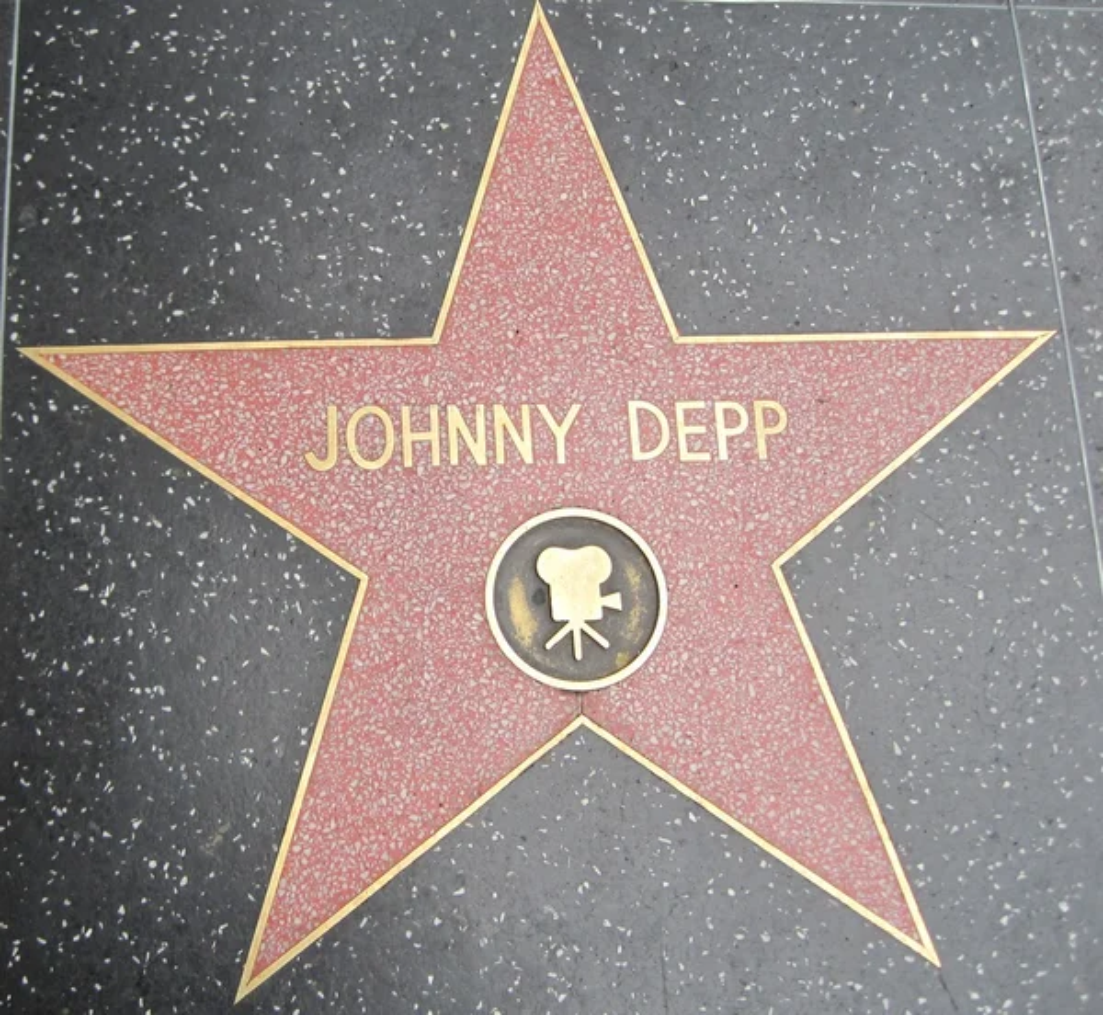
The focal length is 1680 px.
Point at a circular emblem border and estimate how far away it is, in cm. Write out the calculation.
Location: (532, 668)
Endpoints: (539, 515), (613, 683)
Span in pixels = sqrt((613 - 539)^2 + (683 - 515)^2) = 184 px
Real span: about 15.8 cm
Depth = focal length * real span / span in pixels = 1680 * 15.8 / 184 = 144.3 cm
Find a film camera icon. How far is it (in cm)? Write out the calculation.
Location: (578, 593)
Endpoints: (572, 550), (581, 657)
Span in pixels = sqrt((581 - 572)^2 + (657 - 550)^2) = 107 px
Real span: about 9.3 cm
Depth = focal length * real span / span in pixels = 1680 * 9.3 / 107 = 146.0 cm
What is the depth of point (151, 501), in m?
1.45
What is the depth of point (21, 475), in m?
1.45
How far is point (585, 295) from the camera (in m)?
1.50
